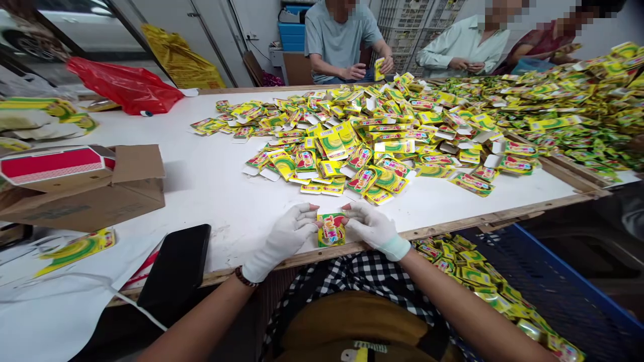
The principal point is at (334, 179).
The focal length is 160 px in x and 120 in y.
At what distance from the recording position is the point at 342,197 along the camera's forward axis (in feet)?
1.400

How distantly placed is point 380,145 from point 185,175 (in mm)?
587

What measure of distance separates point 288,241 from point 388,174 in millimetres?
307

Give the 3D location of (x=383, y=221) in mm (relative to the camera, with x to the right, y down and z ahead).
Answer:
(91, 103, 296)

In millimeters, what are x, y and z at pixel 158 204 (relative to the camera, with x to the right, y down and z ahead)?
(-423, 81, 386)

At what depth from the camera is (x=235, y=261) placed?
1.038 feet

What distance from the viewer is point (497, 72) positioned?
1.456 m

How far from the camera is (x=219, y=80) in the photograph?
1815 mm

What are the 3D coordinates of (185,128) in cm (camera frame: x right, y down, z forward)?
(-61.2, -27.9, 66.0)

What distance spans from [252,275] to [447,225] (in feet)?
1.296

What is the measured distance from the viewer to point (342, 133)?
46.1 cm

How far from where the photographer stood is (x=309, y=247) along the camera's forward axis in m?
0.338

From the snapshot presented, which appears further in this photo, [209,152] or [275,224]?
[209,152]

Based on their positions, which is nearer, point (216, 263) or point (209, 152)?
point (216, 263)

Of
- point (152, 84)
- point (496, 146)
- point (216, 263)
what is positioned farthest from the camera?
point (152, 84)

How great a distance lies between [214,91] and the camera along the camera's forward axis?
0.913m

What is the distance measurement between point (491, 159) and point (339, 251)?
1.939ft

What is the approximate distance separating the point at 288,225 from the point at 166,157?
58.3 centimetres

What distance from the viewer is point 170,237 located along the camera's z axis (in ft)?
1.065

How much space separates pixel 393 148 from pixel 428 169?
0.422 ft

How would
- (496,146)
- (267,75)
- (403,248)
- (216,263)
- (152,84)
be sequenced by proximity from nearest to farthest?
(403,248), (216,263), (496,146), (152,84), (267,75)

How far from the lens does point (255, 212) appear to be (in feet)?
1.279
